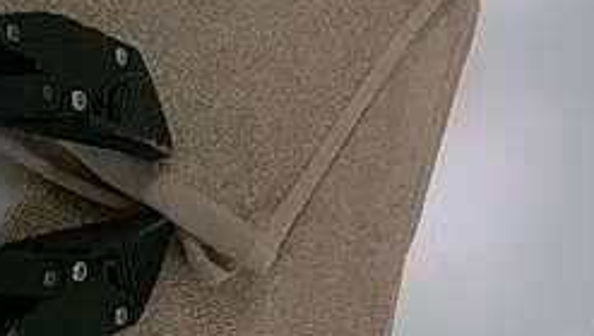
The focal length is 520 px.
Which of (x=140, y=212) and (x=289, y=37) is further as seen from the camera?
(x=289, y=37)

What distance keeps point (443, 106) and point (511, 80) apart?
0.080 metres

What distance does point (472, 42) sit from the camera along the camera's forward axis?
1.116ft

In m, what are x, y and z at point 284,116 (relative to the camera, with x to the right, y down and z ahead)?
(-0.005, -0.024, 0.245)

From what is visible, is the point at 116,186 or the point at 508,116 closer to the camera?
the point at 116,186

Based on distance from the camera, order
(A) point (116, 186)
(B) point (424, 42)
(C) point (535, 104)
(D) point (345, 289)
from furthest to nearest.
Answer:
1. (C) point (535, 104)
2. (B) point (424, 42)
3. (D) point (345, 289)
4. (A) point (116, 186)

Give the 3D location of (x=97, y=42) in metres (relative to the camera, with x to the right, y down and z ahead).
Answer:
(-0.060, -0.038, 0.166)

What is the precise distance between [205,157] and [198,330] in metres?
0.070

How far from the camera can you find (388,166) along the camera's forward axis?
0.279 m

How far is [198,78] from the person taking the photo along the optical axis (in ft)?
0.758

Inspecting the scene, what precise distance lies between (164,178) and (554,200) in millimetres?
268

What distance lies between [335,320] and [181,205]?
92mm

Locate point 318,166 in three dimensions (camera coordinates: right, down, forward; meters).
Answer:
(0.011, 0.000, 0.245)

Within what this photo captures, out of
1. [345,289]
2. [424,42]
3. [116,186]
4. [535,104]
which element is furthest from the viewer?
[535,104]

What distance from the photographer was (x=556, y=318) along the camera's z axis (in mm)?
321

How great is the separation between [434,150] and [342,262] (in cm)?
9.4

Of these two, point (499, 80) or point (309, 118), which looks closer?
point (309, 118)

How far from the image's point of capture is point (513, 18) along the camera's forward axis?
1.219 ft

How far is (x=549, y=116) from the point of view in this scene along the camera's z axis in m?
0.366

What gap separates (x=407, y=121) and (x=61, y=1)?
176 mm

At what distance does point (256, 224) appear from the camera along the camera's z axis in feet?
0.722

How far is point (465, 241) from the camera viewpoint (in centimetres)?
29.9

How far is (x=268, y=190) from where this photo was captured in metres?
0.229
